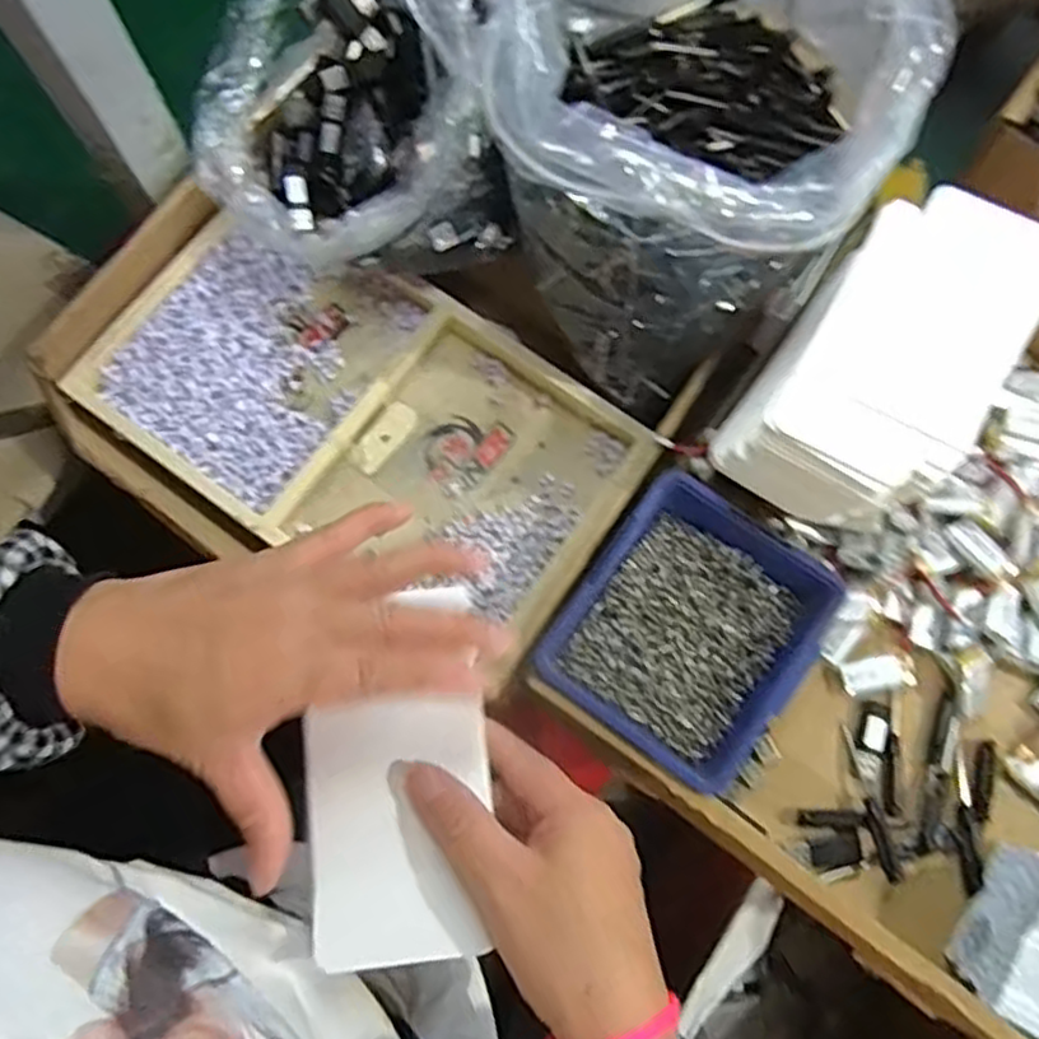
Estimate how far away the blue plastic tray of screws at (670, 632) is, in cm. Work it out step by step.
Endpoints: (760, 526), (617, 736)
Actual span ≈ 14.7 cm
Apparent span = sqrt((760 - 617)^2 + (736 - 526)^2) = 254 px
Focal length ≈ 830 px
Depth = focal length * actual span / apparent span = 830 * 14.7 / 254 = 48.0 cm
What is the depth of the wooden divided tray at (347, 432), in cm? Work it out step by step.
Endpoints: (154, 281), (585, 568)
Actual span ≈ 32.3 cm
Apparent span = sqrt((585 - 154)^2 + (568 - 281)^2) = 518 px
Depth = focal length * actual span / apparent span = 830 * 32.3 / 518 = 51.8 cm
